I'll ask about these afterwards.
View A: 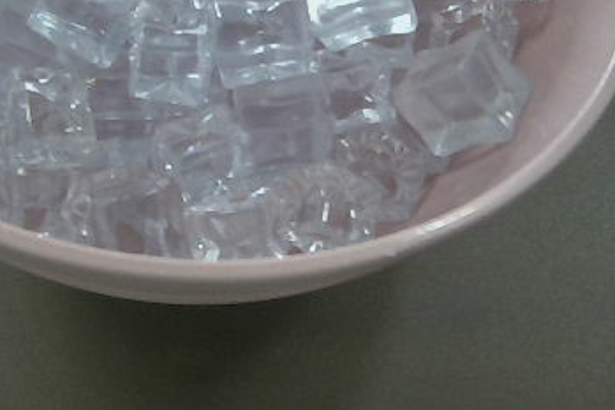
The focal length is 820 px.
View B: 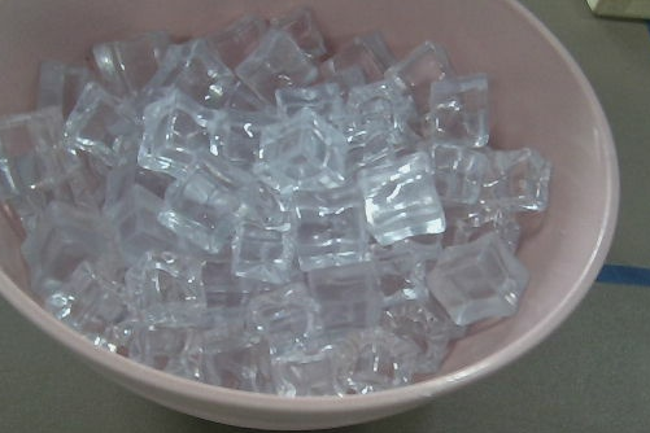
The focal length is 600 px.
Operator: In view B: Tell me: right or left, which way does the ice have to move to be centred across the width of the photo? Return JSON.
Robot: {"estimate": "left"}
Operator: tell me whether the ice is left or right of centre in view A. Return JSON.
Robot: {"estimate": "right"}
